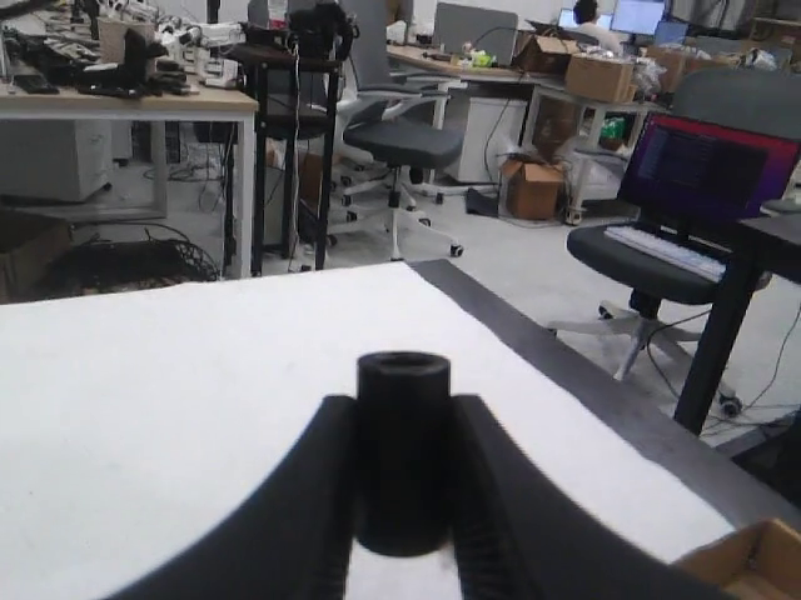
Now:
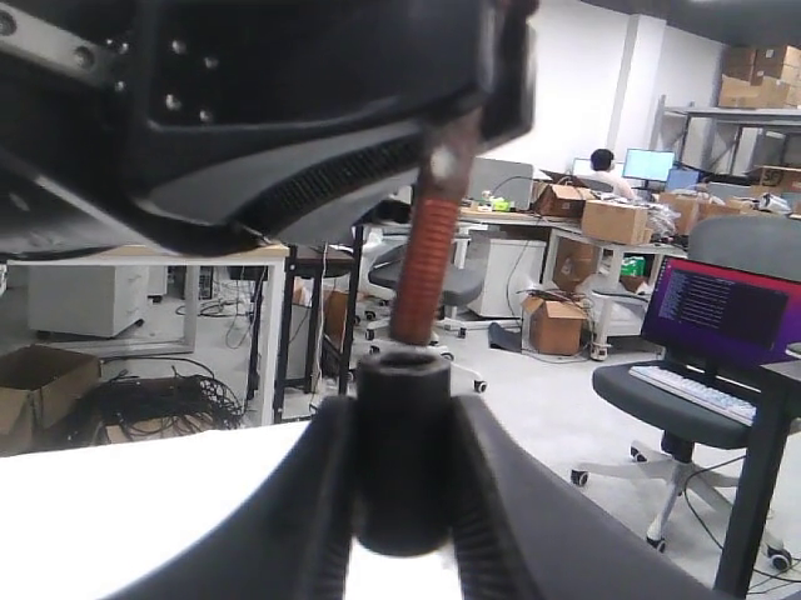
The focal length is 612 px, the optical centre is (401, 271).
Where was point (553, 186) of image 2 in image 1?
[538, 38]
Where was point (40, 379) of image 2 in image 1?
[9, 243]
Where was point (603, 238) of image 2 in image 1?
[587, 95]
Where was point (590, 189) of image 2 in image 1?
[576, 42]
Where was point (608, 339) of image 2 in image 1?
[584, 203]
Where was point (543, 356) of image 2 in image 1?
[519, 221]
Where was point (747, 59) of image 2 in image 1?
out of view
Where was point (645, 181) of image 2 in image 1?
[632, 35]
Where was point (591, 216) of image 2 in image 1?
[575, 72]
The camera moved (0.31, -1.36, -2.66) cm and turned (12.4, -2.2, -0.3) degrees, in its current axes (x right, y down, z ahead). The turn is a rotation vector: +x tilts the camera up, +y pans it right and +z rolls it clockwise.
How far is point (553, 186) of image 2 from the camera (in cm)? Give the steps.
Match in image 1: (538, 38)
Lens distortion: small
With the camera's turn undone = (538, 38) rotated by (-12.4, 2.2, 0.3) degrees = (555, 180)
Shift in y = 180 - 186 = -6 px, too small to triangulate
Depth by eye ≈ 369.6 cm
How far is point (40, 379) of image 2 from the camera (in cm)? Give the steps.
Match in image 1: (9, 243)
Lens distortion: small
With the camera's turn undone = (9, 243) rotated by (-12.4, 2.2, 0.3) degrees = (36, 374)
Shift in y = 374 - 379 = -5 px, too small to triangulate
Depth by eye ≈ 192.6 cm
